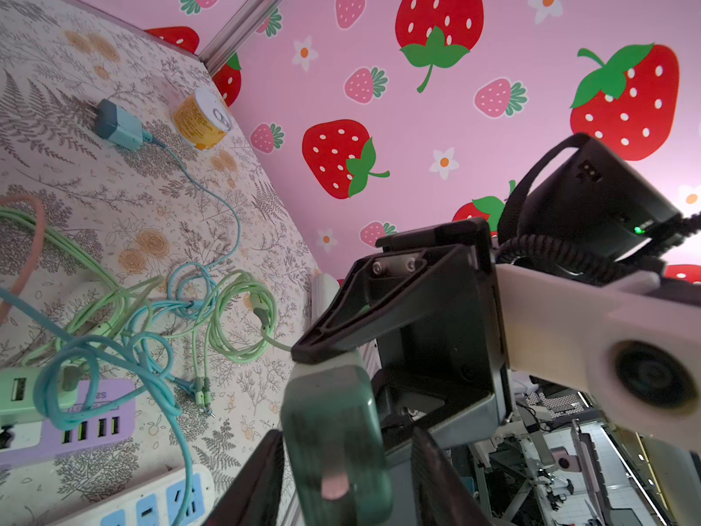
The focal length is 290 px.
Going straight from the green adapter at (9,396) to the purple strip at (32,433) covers 5.3 cm.
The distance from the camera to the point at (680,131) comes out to 55.8 cm.
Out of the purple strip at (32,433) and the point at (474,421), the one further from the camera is the purple strip at (32,433).
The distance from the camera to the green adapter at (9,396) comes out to 16.9 cm.
